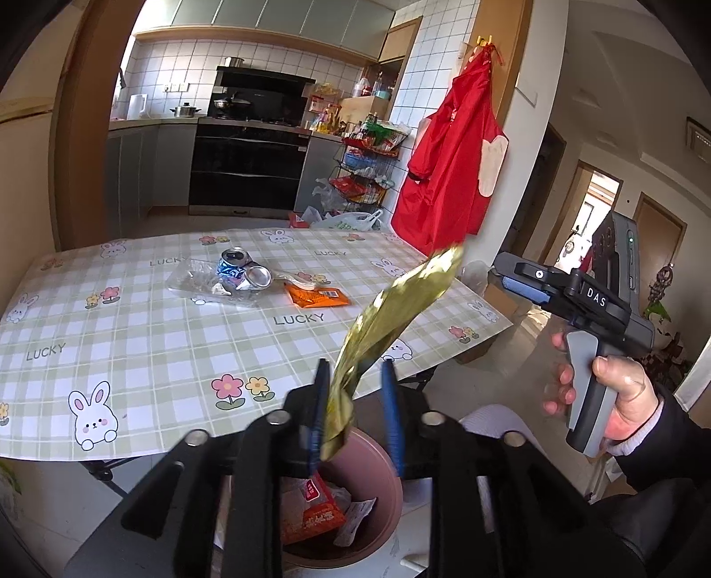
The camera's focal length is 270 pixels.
which is nearer, the spot at pixel (234, 169) or the spot at pixel (452, 302)
Answer in a sentence.

The spot at pixel (452, 302) is closest.

The spot at pixel (328, 282) and the spot at pixel (326, 119): which one is nearer to the camera? Answer in a sentence.

It looks like the spot at pixel (328, 282) is nearer.

Is the spot at pixel (169, 326) at less than 57 cm from the camera?

Yes.

In terms of distance from the camera, does the spot at pixel (225, 317) exceed the spot at pixel (441, 86)?

No.

